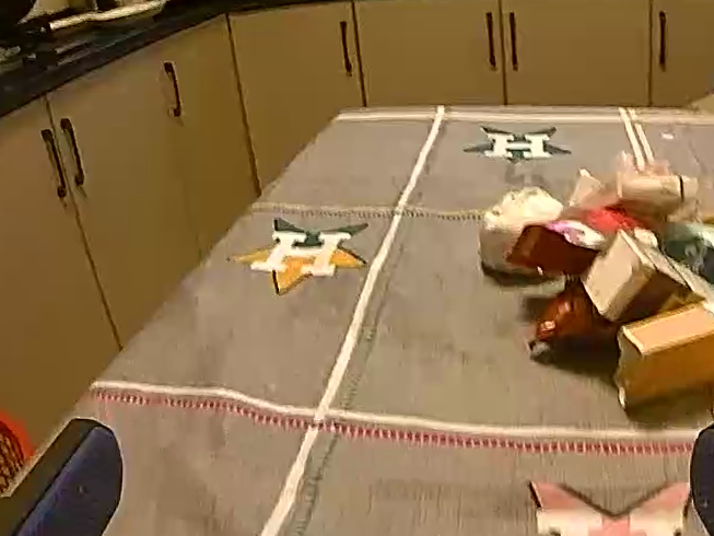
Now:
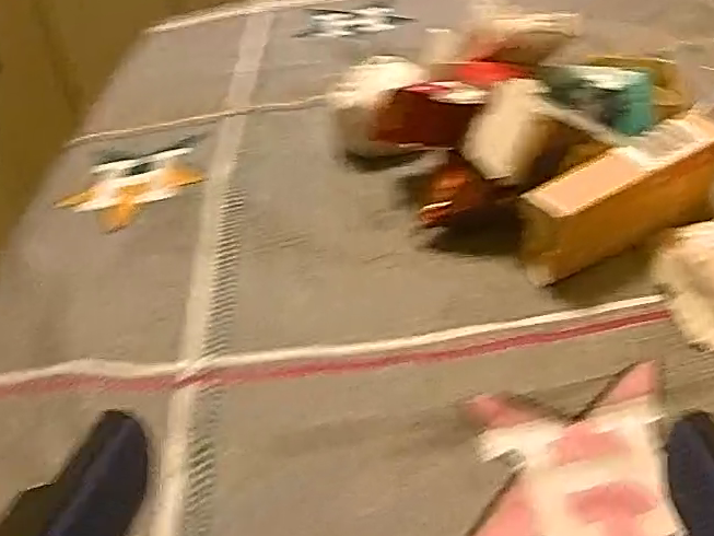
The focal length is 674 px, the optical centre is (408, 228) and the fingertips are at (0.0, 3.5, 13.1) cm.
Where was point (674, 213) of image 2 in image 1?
out of view
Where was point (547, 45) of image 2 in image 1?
[666, 203]
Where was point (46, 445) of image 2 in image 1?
[189, 451]
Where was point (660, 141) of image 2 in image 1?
out of view
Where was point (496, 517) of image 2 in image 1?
out of view
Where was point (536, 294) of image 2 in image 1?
[617, 411]
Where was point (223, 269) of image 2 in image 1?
[363, 343]
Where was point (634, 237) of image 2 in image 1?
[708, 378]
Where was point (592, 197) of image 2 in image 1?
[670, 341]
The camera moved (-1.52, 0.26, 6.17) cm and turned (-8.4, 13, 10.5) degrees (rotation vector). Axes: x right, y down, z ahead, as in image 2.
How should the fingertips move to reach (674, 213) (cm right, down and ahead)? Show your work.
In image 1: out of view, so can't triangulate
Depth ≈ 29.1 cm
Right of the camera ≈ 12.1 cm
Down from the camera ≈ -0.7 cm
Offset = (right, down, depth) − fingertips = (12.1, -0.7, 29.1) − (0.0, 3.5, 13.1) = (12.1, -4.2, 16.0) cm
Is that point where the fingertips would close? no
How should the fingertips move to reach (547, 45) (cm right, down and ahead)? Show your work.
In image 1: (666, 203)
Lens distortion: too large to triangulate
Depth ≈ 33.0 cm
Right of the camera ≈ 7.1 cm
Down from the camera ≈ -9.3 cm
Offset = (right, down, depth) − fingertips = (7.1, -9.3, 33.0) − (0.0, 3.5, 13.1) = (7.1, -12.8, 19.9) cm
Is that point where the fingertips would close? no
